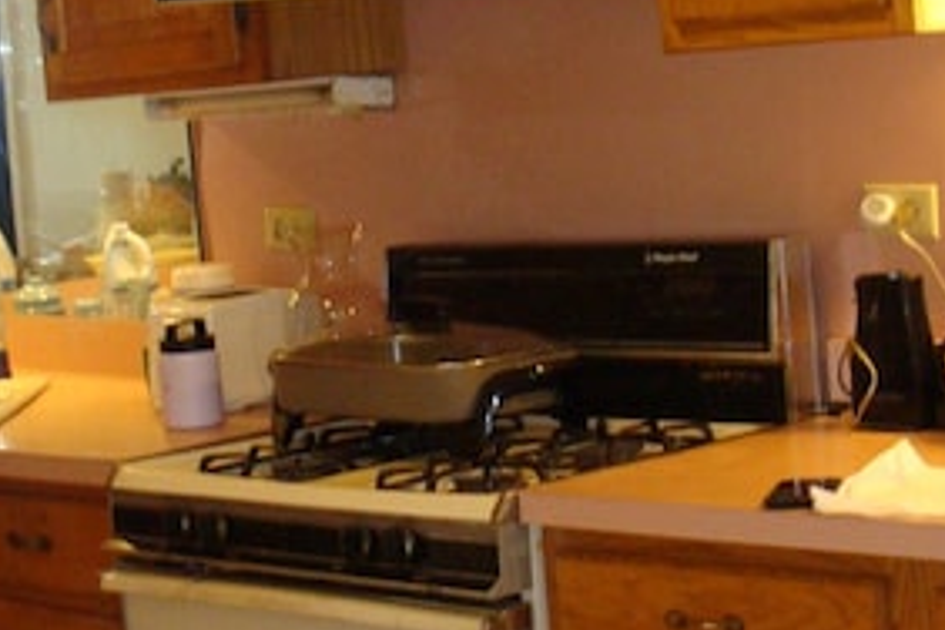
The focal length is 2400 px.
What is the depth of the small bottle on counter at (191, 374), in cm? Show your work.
Edge pixels: (181, 317), (195, 431)
Actual size ≈ 18.5 cm
Size in the image = √((195 - 181)² + (431 - 317)²) = 115 px
Distance from the camera = focal length × actual size / size in the image = 2400 × 18.5 / 115 = 386.1 cm
